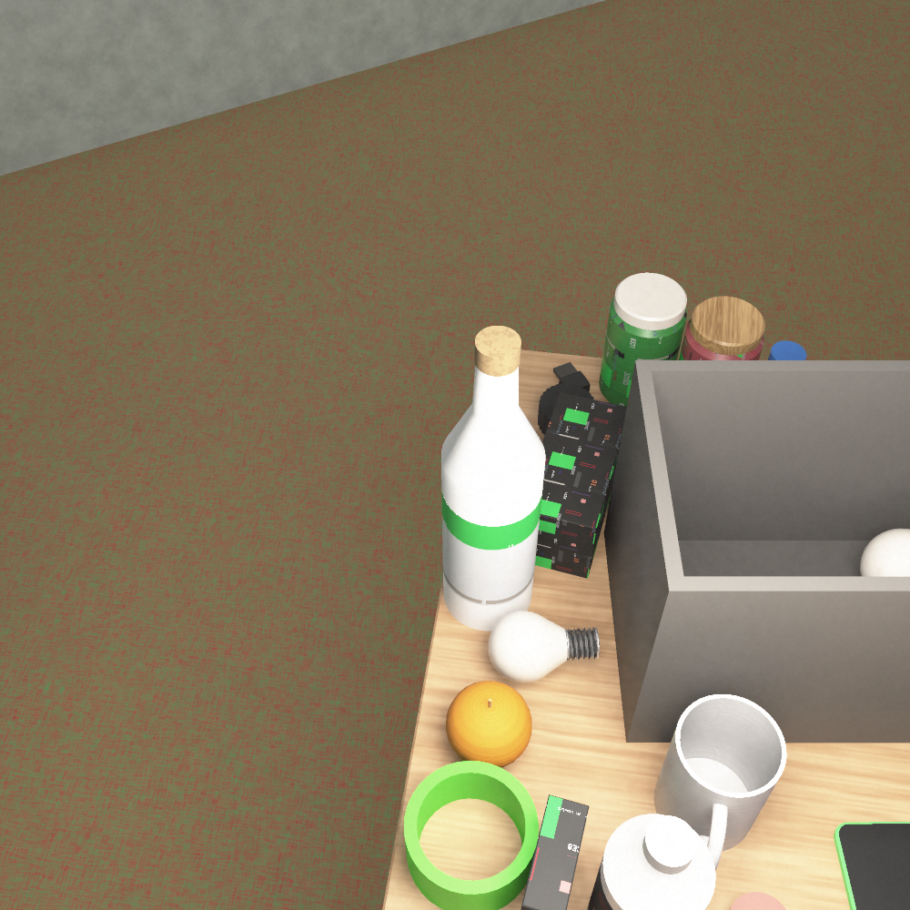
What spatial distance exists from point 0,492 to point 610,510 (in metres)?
1.631

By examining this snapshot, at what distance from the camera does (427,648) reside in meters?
1.950

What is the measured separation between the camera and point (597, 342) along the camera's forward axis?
8.026 ft

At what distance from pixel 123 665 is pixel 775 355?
4.608 feet

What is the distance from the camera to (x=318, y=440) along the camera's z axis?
2.262 metres

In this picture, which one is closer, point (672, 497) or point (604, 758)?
point (604, 758)

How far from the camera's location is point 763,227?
106.47 inches

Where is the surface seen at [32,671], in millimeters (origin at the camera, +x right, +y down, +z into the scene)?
(-753, 385, 1922)

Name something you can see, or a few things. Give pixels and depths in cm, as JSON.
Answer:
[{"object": "mug", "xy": [725, 762], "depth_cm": 82.0}, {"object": "bottle", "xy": [491, 491], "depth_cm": 75.8}]

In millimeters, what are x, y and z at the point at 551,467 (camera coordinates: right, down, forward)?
(82, 10, 919)

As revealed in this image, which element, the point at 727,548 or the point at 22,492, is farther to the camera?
the point at 22,492

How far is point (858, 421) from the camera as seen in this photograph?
2.738ft

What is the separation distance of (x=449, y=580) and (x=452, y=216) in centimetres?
198.7

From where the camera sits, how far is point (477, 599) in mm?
867

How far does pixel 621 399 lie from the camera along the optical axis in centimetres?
104.6

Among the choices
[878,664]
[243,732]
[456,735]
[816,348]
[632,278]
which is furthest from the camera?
[816,348]

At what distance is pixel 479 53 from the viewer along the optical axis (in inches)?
126.95

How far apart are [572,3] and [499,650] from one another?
2.989 metres
